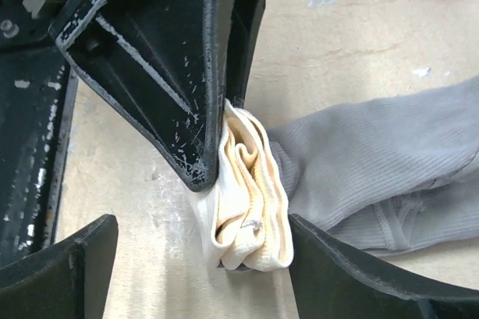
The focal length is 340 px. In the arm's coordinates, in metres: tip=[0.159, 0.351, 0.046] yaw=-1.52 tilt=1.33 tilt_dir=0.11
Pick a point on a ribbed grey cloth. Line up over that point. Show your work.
Ribbed grey cloth: at (402, 165)
Where the gripper would land: (200, 221)
Gap right in the image ≈ 0.087 m
Gap up in the image ≈ 0.019 m
Image right, in the arm's axes = (cos(yaw), sin(yaw)) = (cos(-1.52), sin(-1.52)) = (0.051, -0.999)
Image up, in the arm's axes = (-sin(yaw), cos(yaw)) = (0.999, 0.051)
Move = gap right × image right + gap up × image up = 0.087 × (0.051, -0.999) + 0.019 × (0.999, 0.051) = (0.023, -0.086) m
Goal = tip + move = (0.159, 0.351) + (0.023, -0.086) = (0.182, 0.265) m
Length of the move = √(0.023² + (-0.086)²) = 0.089 m
Lined up to begin with (within 0.02 m)? 0.089 ≥ 0.02, so no
